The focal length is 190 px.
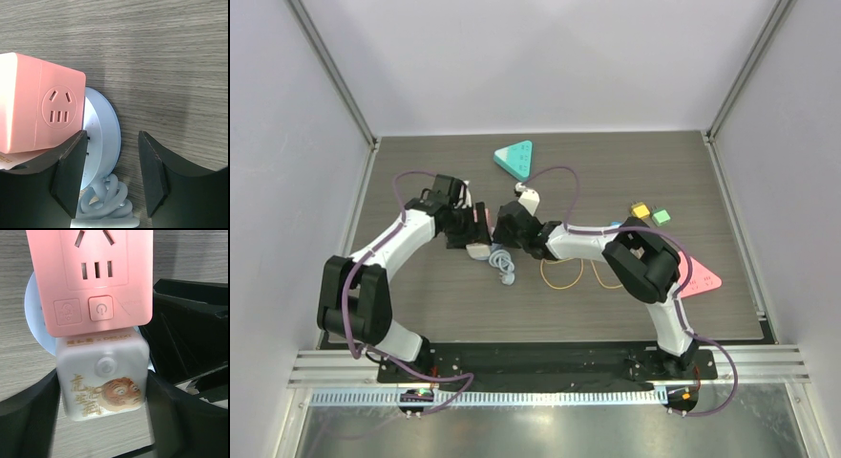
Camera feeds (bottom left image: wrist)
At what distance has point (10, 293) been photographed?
0.163m

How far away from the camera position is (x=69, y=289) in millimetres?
94

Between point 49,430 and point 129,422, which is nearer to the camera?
point 49,430

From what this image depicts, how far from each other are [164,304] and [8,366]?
0.160 metres

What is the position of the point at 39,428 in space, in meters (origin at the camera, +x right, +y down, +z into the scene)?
(-0.037, 0.042, 0.095)

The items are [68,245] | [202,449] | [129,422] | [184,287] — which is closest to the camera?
[202,449]

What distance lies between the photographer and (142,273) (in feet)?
0.327

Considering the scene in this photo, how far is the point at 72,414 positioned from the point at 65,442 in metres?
0.181

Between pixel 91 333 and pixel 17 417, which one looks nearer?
pixel 17 417

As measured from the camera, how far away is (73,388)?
4.42 inches

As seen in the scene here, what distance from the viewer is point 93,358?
106 mm

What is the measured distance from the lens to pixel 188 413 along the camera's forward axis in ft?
0.236

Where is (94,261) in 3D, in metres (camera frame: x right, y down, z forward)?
(-0.009, -0.039, 0.092)

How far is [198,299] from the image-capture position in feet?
0.540

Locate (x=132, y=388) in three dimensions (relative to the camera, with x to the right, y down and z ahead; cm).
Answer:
(1.2, 2.8, 12.2)

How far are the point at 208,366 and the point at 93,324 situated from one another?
70mm

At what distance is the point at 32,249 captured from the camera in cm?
8.4

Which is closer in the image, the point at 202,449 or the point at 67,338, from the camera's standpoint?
the point at 202,449

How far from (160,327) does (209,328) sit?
0.121ft

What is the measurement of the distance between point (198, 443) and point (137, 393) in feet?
0.197

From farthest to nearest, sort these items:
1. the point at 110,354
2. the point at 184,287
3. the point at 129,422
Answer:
the point at 129,422 > the point at 184,287 > the point at 110,354

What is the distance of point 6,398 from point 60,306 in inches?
6.34

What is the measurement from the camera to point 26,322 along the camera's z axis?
178 mm
